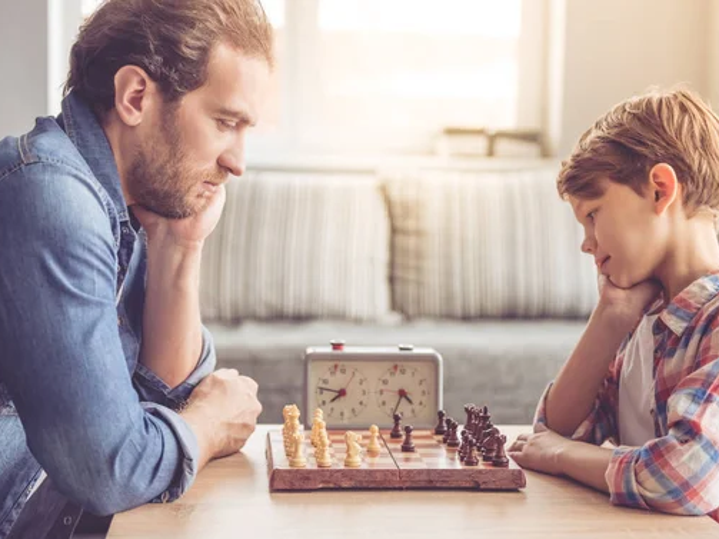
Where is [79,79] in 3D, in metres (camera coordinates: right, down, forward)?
(-0.46, -0.31, 1.71)

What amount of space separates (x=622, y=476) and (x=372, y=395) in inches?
22.8

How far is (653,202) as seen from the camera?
1.66 m

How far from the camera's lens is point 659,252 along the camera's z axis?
1.68 metres

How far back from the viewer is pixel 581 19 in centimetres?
437

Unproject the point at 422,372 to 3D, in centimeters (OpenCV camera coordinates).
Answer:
(11, 18, 188)

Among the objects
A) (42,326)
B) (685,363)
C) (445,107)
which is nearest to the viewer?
(42,326)

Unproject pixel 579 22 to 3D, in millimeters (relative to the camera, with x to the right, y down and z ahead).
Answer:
(922, -1035, 4372)

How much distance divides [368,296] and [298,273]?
10.8 inches

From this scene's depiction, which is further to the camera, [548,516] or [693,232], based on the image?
[693,232]

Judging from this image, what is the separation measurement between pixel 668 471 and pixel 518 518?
0.21 meters

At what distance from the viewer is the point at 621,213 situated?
1683 millimetres

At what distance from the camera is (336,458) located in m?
1.50

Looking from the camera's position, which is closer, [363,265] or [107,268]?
[107,268]

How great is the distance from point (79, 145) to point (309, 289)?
89.4 inches

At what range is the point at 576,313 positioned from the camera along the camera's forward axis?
3962 millimetres

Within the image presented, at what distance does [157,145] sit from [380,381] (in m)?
0.57

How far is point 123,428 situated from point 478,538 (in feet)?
1.54

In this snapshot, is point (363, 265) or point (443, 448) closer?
point (443, 448)

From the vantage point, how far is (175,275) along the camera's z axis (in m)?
1.81

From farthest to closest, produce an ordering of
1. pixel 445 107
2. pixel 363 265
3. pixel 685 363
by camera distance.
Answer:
pixel 445 107 → pixel 363 265 → pixel 685 363

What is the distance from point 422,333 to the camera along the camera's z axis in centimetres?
373

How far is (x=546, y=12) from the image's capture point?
459 cm
